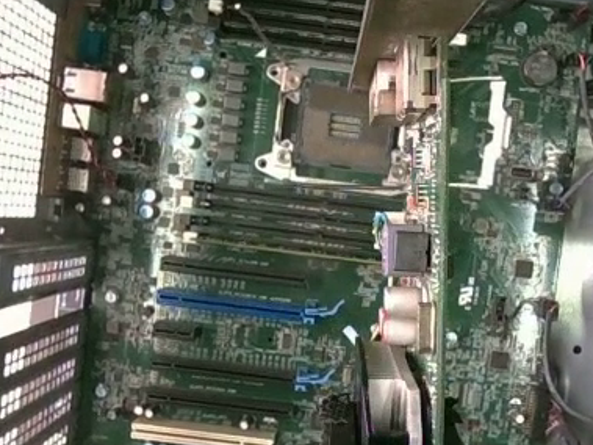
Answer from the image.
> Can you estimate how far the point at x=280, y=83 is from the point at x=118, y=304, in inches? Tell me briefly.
Around 6.6 inches.
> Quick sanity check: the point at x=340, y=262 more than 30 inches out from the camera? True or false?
False.
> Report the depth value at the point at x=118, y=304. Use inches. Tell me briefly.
Looks like 15.3 inches.
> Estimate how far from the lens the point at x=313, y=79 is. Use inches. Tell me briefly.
Maybe 14.9 inches.
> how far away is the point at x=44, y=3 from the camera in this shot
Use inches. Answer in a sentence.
That's 13.3 inches.
